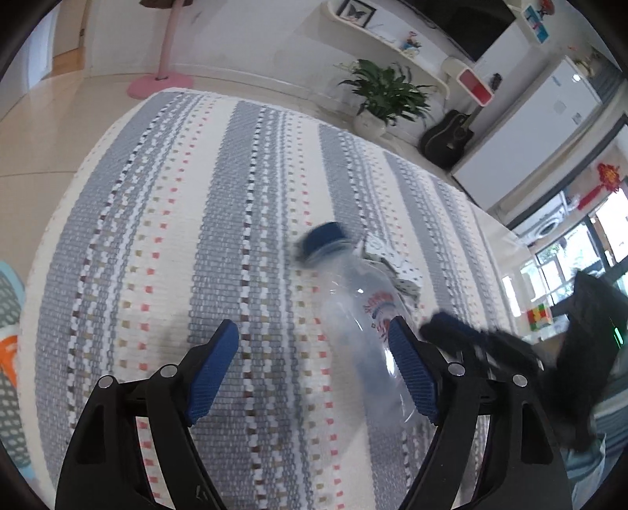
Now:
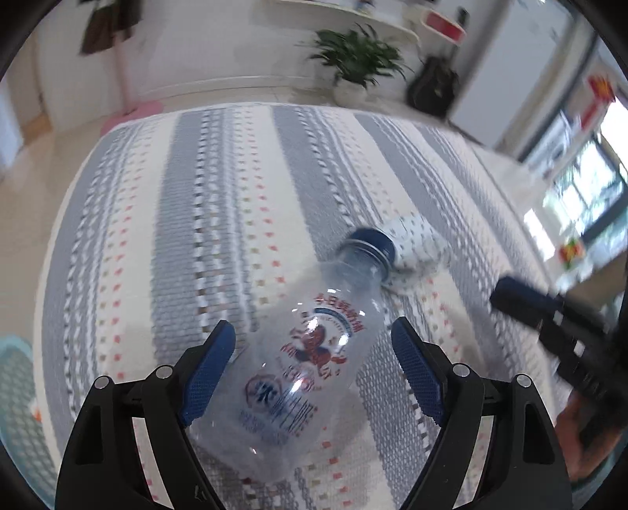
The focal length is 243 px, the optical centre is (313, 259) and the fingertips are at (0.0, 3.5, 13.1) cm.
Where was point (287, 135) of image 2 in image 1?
[330, 155]
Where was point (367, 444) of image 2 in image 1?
[363, 452]
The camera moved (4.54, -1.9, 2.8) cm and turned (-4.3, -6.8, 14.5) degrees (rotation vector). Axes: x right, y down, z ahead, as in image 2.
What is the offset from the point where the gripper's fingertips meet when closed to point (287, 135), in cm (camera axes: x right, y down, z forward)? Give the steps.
Match in image 1: (330, 155)
Lens distortion: large, but it mostly cancels out here
Without the rotation = (330, 155) rotated by (4.3, 6.8, -14.5) degrees = (330, 127)
Shift in x = 330 − 287 = 43 px
Pixels from centre = 330 − 313 = 17 px
Depth = (focal length × move right − pixels from centre × move ahead) ÷ shift = (243 × 4.54 − 17 × 2.8) ÷ 43 = (1103.22 − 47.6) ÷ 43 = 1055.62 ÷ 43 = 24.5 cm
Right of the camera ≈ -2.9 cm
Down from the camera ≈ -13.9 cm
Offset = (right, down, depth) − fingertips = (-2.9, -13.9, 24.5) − (0.0, 3.5, 13.1) = (-2.9, -17.4, 11.4) cm
Is that point where the fingertips would close? no
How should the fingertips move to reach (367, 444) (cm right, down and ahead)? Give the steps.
Match in image 1: (363, 452)
Lens distortion: too large to triangulate
Estimated depth ≈ 11.3 cm
Right of the camera ≈ 3.3 cm
Down from the camera ≈ 11.2 cm
Offset = (right, down, depth) − fingertips = (3.3, 11.2, 11.3) − (0.0, 3.5, 13.1) = (3.3, 7.7, -1.8) cm
Is that point where the fingertips would close? no
